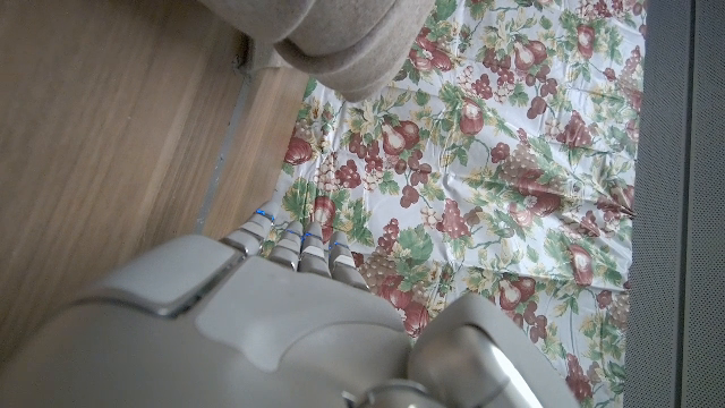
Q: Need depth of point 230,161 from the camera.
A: Around 11.2in.
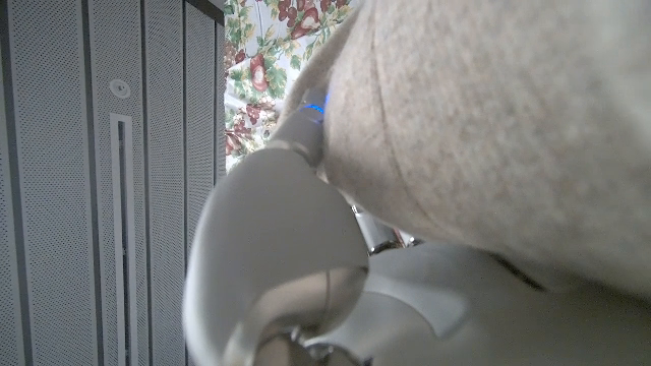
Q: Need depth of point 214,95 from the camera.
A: Around 56.7in.
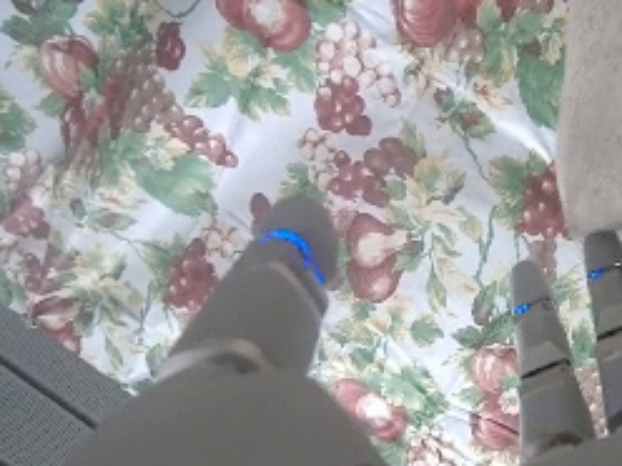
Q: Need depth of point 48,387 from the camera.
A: Around 64.3in.
